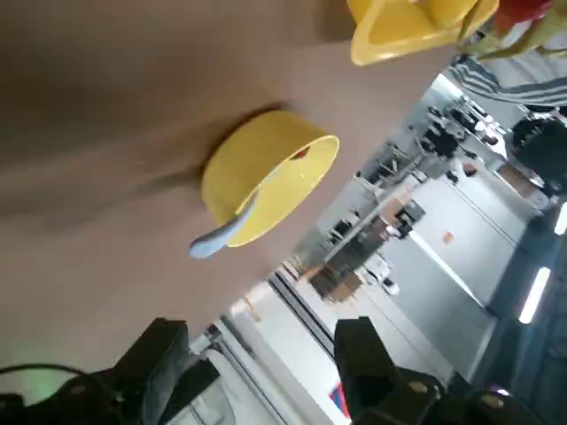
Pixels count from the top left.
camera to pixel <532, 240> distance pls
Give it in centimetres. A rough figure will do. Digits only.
621
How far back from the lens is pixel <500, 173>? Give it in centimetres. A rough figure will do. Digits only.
194
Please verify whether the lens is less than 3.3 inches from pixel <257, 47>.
no
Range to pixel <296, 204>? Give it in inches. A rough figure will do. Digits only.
13
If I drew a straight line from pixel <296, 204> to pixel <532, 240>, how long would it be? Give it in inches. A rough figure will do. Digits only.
292
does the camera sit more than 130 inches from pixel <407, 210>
no
